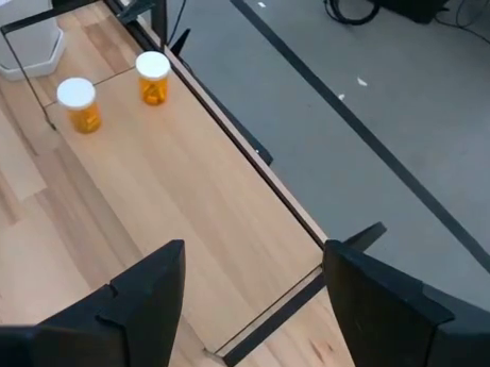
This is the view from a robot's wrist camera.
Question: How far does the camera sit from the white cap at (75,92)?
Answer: 429 mm.

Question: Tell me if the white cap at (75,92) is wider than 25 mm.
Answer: Yes.

